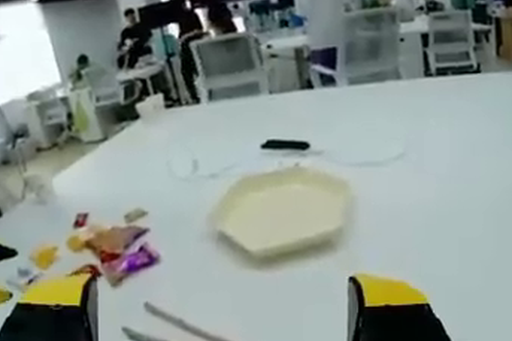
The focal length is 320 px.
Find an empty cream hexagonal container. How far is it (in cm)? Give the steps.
Location: (281, 208)
Endpoints: (212, 227), (351, 196)
Apparent size = sqrt((351 - 212)^2 + (227 - 196)^2) = 142 px
True size: about 21.0 cm
Depth = focal length * true size / apparent size = 320 * 21.0 / 142 = 47.3 cm
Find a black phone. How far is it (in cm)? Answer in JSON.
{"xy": [285, 145], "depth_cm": 68.7}
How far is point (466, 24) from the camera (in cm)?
212.2
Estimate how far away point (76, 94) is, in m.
3.930
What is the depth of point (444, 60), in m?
2.274
